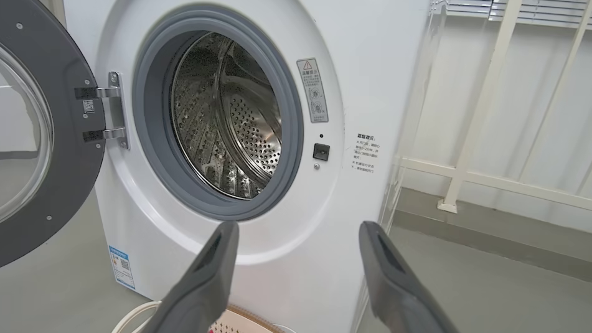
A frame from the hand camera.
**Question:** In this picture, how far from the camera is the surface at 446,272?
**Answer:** about 0.93 metres

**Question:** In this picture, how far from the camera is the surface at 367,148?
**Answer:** about 0.38 metres

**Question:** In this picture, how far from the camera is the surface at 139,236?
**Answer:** about 0.62 metres

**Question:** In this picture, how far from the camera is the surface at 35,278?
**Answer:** about 0.73 metres

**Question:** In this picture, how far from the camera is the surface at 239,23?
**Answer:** about 0.41 metres

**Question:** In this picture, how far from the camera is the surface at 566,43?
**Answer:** about 0.94 metres

